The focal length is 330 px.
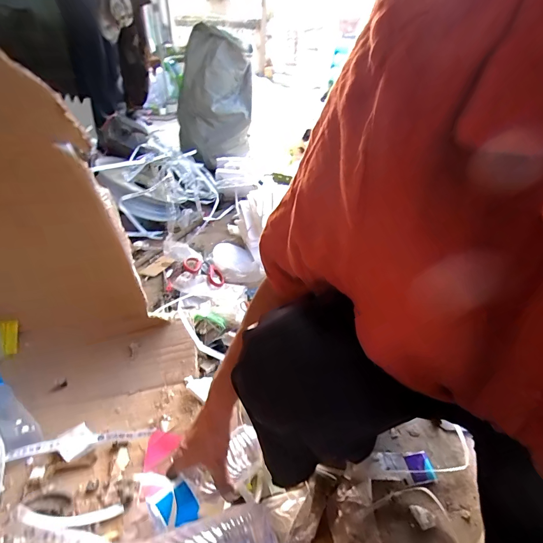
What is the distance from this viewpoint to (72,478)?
18.52 inches

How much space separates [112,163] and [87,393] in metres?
0.796

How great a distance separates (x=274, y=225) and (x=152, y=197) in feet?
2.908

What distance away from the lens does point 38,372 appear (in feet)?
2.134

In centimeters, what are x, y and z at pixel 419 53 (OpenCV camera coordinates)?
(6.5, -9.7, 14.4)

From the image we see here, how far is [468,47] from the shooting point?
0.137 metres

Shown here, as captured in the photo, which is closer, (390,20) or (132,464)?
(390,20)

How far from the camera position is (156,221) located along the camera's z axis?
113.7 cm

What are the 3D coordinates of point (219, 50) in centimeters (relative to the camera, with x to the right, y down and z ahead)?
(-21.8, -92.6, 136.1)

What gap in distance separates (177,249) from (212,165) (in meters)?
0.725

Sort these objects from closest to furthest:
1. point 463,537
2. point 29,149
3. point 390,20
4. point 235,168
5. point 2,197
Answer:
point 390,20 < point 463,537 < point 29,149 < point 2,197 < point 235,168

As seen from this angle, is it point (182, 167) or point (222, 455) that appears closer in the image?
point (222, 455)

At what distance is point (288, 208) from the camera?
297 millimetres

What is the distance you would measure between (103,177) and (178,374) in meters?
0.745

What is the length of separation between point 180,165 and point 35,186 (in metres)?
0.622

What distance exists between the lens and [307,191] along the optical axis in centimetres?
23.3

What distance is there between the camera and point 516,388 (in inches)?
8.55

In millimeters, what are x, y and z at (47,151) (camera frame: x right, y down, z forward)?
(-379, -204, 551)

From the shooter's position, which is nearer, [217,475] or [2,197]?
[217,475]

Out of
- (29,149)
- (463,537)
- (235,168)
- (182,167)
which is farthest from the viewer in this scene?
(235,168)

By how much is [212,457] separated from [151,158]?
106.8 cm

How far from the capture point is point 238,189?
1.336 metres

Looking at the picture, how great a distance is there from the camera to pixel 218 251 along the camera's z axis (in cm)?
100.2
